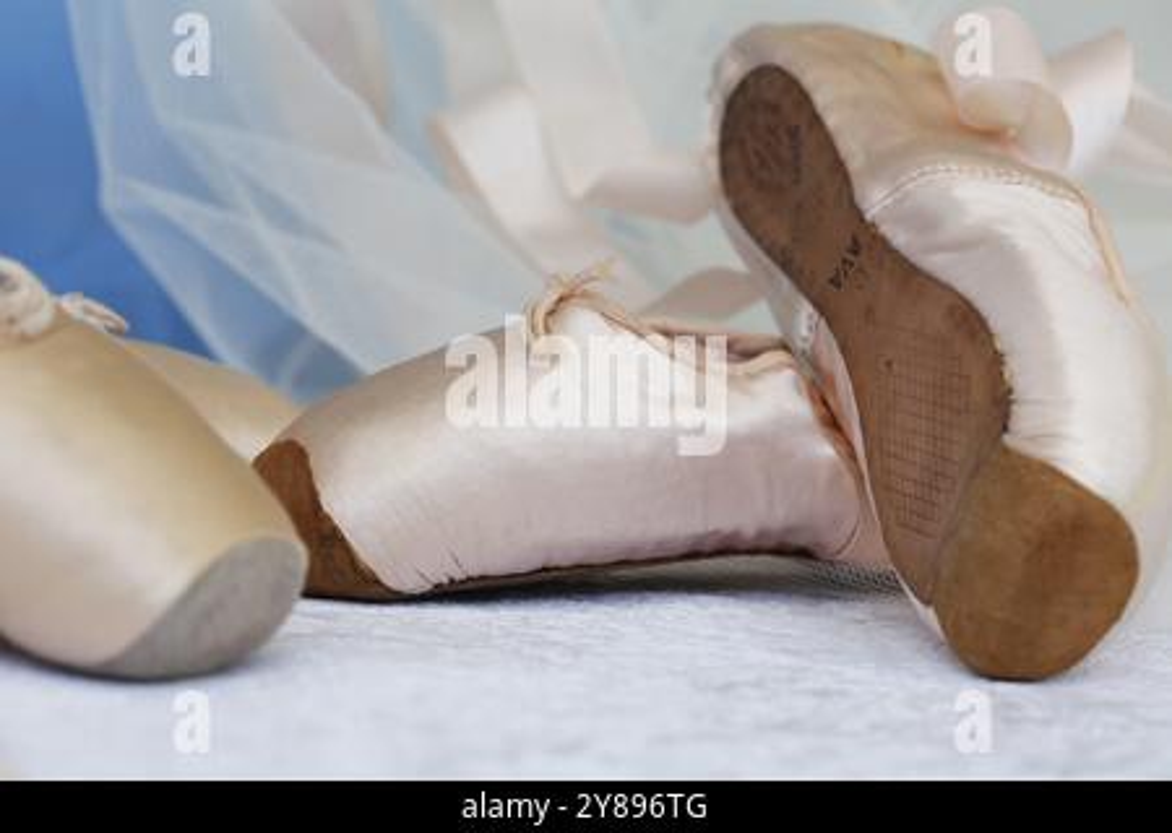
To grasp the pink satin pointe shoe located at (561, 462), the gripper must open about eight centimetres.
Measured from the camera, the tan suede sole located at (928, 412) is ninety centimetres away.
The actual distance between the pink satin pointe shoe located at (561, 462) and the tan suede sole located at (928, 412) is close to eleven centimetres.
